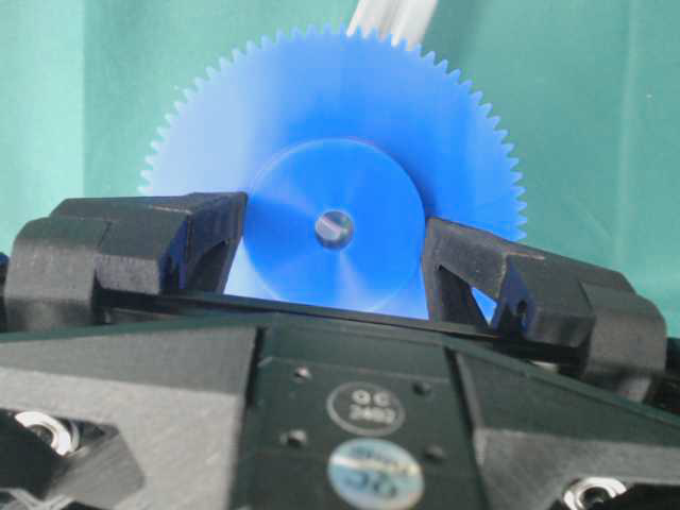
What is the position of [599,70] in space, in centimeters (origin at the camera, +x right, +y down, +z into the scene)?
(11.2, -8.3, 29.3)

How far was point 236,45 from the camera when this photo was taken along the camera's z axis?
0.914 ft

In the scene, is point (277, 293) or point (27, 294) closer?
point (27, 294)

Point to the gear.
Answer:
[335,213]

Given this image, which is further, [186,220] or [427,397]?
[186,220]

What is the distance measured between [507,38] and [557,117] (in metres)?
0.040

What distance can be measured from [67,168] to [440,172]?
0.174 metres

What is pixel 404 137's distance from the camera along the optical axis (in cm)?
17.7

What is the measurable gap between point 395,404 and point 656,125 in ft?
0.863

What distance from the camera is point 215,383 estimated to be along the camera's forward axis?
3.46 inches

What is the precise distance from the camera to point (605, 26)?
290mm

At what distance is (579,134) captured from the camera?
0.297 metres

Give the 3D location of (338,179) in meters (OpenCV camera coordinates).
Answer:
(0.001, -0.022, 0.175)

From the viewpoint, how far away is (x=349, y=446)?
7.8 centimetres

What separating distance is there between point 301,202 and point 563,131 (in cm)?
16.7

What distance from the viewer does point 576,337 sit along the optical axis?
11.9 cm

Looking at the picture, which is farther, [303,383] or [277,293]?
[277,293]

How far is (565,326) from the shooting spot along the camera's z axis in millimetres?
118
